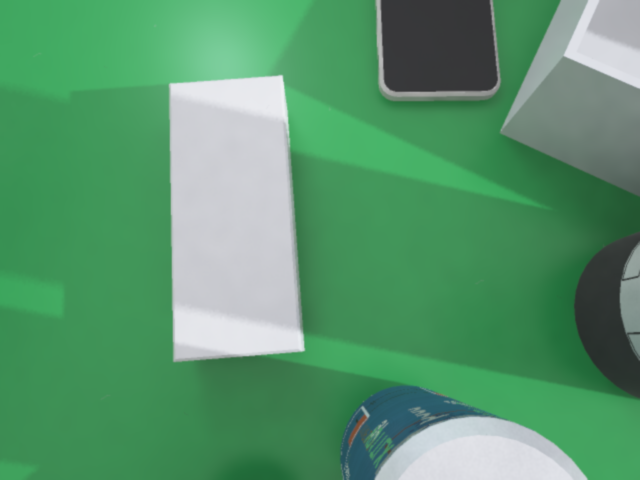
Q: Point (546, 478) or the block located at (233, 221), which one's closer?
(a) the block located at (233, 221)
(b) point (546, 478)
A: b
Q: Point (29, 45) or point (597, 349), which one's closer?
(a) point (597, 349)
(b) point (29, 45)
A: a
Q: Give me the range from the camera to point (144, 426).
(a) 13.8 inches
(b) 9.6 inches
A: b
Q: What distance separates point (255, 228) from the camera?
(a) 19.1 inches
(b) 41.0 inches
(c) 4.2 inches
(d) 8.9 inches
A: d
Q: how far apart the block located at (233, 221) and point (546, 478)
(a) 19.5 inches
(b) 11.0 inches
(c) 34.5 inches
(d) 6.2 inches
A: d
